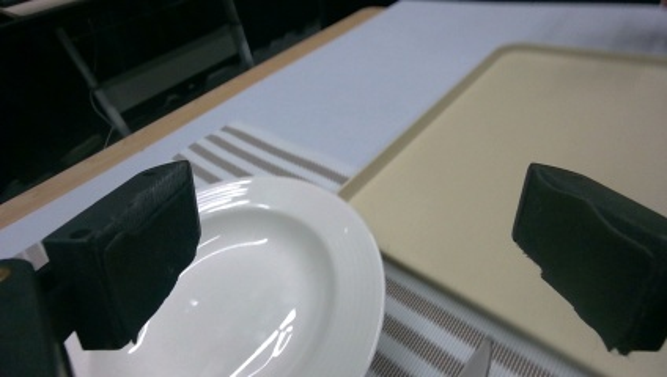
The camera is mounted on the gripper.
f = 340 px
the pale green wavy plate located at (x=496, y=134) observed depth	Not in the image.
sensor-to-spot at (x=422, y=319) distance	0.21 metres.
the spot at (x=642, y=259) camera depth	0.06 metres.
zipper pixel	No zipper in view.
